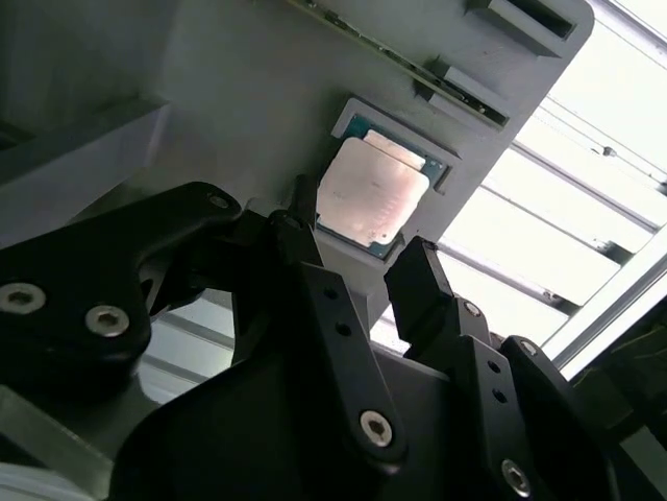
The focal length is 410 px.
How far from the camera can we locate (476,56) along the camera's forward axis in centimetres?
16.7

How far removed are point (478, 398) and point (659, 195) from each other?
0.193m

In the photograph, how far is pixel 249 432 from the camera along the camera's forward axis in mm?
62

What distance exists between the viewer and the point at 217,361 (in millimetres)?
261

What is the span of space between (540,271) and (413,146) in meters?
0.110

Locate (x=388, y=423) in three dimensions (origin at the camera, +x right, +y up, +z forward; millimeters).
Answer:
(9, -27, 64)

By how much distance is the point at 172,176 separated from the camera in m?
0.196

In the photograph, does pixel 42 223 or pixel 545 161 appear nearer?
pixel 42 223

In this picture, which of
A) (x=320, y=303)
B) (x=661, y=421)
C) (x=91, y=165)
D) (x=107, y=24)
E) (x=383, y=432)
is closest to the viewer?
(x=383, y=432)

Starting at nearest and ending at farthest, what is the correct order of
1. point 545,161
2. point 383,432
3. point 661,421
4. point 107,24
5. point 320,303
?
point 383,432 < point 320,303 < point 107,24 < point 545,161 < point 661,421

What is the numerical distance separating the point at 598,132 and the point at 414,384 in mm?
171

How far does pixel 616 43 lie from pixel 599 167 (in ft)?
0.180

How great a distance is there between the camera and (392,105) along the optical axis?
7.01 inches

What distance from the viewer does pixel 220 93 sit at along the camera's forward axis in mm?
177

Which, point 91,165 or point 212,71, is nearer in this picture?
point 91,165

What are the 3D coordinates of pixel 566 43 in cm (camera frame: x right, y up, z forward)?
(8.3, 7.2, 14.4)

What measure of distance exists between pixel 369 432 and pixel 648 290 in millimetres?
241

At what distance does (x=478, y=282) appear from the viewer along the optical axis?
23.0cm

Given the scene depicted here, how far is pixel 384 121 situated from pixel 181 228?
0.109 meters

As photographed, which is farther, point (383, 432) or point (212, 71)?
point (212, 71)

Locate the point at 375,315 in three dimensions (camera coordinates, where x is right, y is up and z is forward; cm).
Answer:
(2.5, -3.8, 23.4)

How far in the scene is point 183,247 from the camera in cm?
9.7

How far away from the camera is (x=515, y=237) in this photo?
0.216 metres
